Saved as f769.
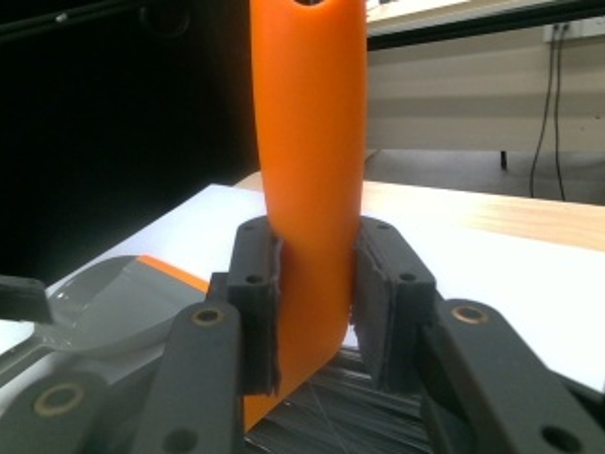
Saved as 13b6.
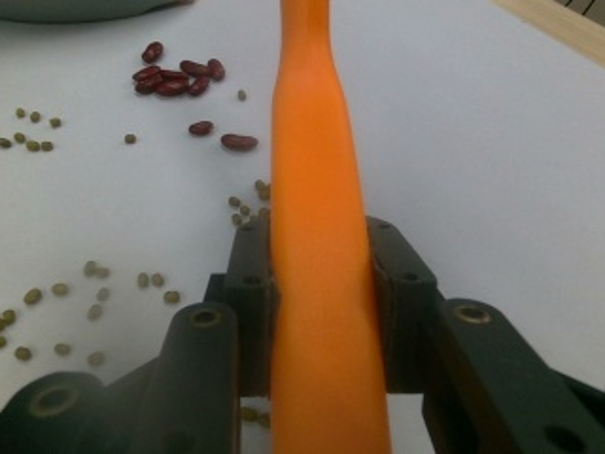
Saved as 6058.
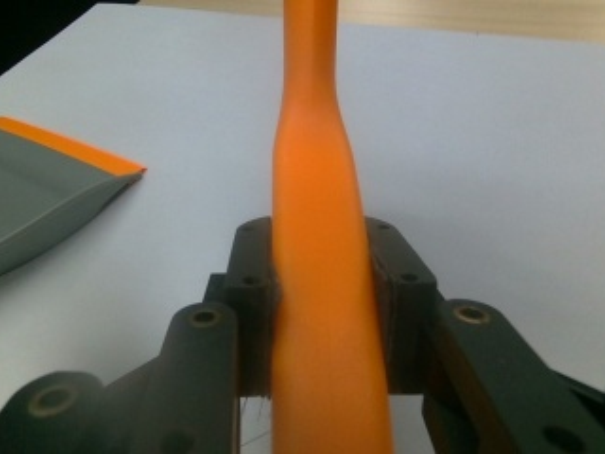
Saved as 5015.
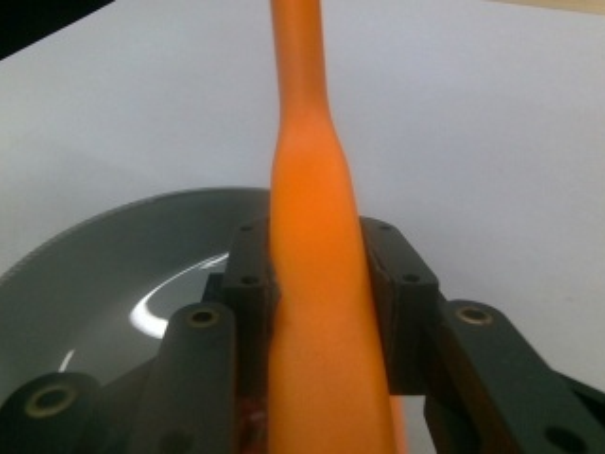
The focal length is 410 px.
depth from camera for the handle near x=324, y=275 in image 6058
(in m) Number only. 0.082
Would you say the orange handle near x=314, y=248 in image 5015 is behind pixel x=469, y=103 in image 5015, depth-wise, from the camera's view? No
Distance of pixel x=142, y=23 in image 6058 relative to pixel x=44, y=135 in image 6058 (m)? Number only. 0.163
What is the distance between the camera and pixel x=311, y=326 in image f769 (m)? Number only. 0.096
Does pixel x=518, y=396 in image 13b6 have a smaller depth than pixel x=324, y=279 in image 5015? Yes
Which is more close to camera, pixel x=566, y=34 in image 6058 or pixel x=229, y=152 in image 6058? pixel x=229, y=152 in image 6058
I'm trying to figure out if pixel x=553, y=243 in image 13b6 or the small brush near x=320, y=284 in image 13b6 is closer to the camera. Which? small brush near x=320, y=284 in image 13b6
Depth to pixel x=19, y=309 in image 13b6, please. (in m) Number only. 0.138
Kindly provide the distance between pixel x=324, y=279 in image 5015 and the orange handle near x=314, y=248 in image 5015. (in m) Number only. 0.008
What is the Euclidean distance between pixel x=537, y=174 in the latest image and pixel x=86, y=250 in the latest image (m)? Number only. 0.215
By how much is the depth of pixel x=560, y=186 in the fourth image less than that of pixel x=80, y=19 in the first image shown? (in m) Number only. 0.759
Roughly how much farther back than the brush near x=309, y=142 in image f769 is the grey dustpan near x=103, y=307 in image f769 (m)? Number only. 0.345
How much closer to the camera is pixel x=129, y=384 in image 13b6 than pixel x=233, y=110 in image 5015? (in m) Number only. 0.209
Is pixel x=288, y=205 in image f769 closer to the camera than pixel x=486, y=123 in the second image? Yes
